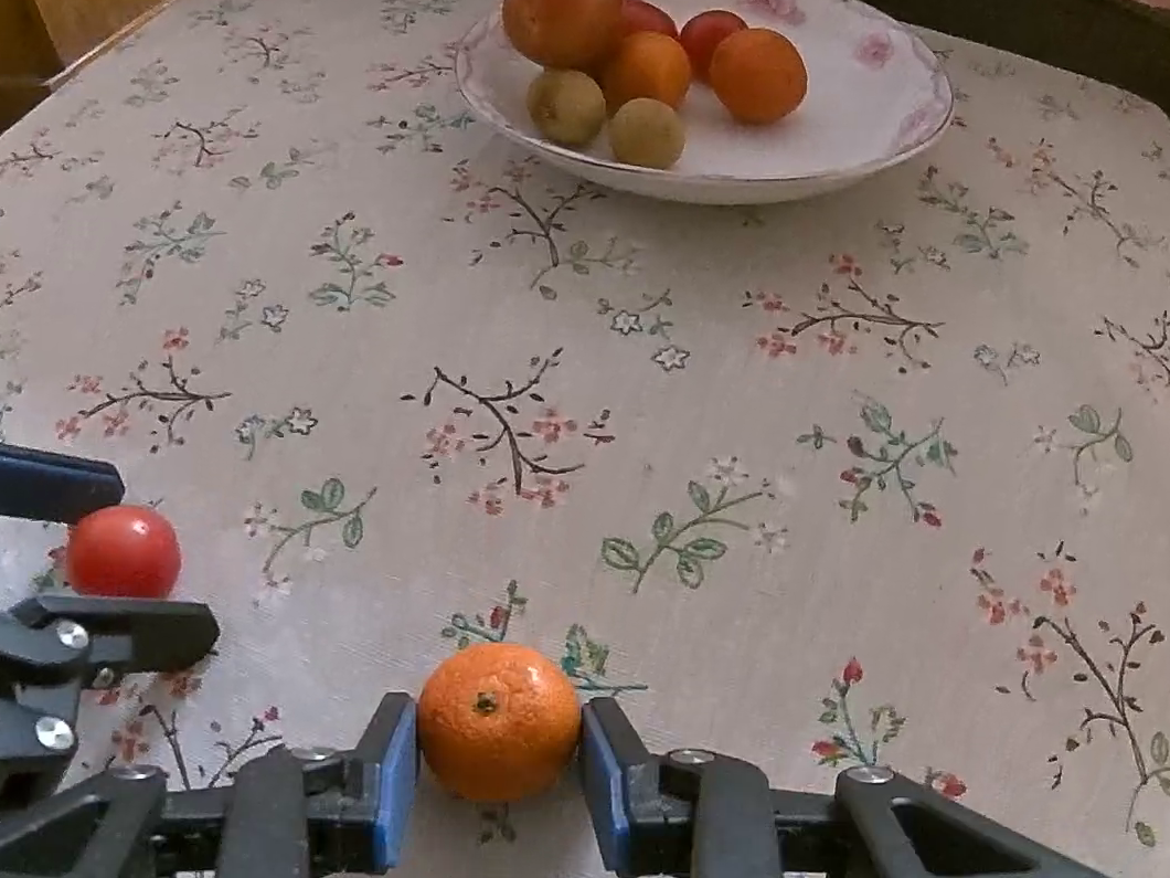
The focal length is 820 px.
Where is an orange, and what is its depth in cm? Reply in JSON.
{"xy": [498, 719], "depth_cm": 13.4}
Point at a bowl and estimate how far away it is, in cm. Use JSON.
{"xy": [872, 124], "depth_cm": 25.5}
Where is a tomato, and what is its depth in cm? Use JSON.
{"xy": [121, 549], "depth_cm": 18.3}
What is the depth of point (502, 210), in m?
0.268
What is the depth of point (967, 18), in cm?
29.3
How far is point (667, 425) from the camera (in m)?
0.212
